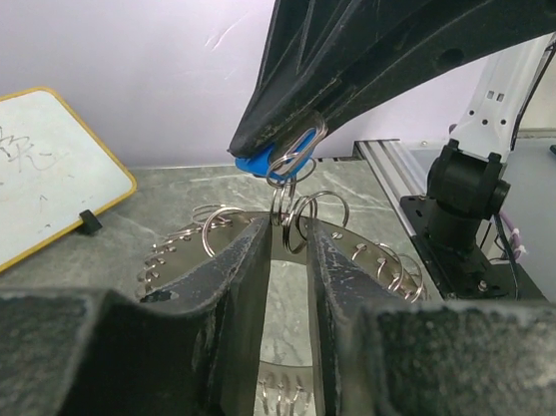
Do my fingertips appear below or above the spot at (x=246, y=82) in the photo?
Below.
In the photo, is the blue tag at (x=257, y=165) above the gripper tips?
Yes.
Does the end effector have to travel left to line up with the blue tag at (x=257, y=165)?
Yes.
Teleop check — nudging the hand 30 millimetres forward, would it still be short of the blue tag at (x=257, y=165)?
No.
